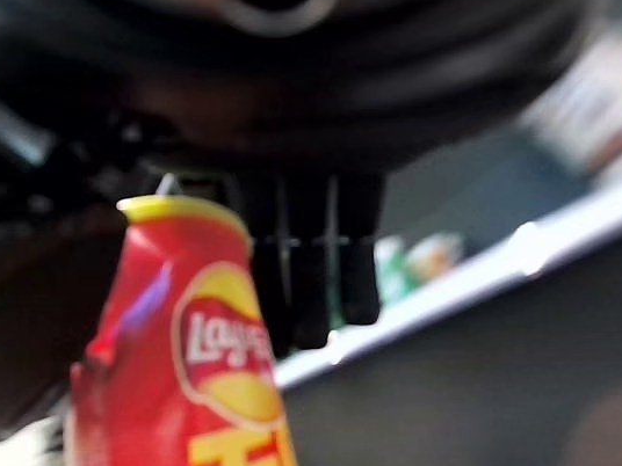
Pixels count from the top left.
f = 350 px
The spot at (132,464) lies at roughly 3 in from the camera.
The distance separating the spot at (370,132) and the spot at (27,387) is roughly 3 in.
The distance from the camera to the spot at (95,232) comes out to 3 in.
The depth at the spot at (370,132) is 3 in.
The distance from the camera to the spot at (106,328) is 3 in.
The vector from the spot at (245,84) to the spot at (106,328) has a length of 3 in.
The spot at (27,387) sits 3 in from the camera.
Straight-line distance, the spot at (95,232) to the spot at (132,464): 2 in.
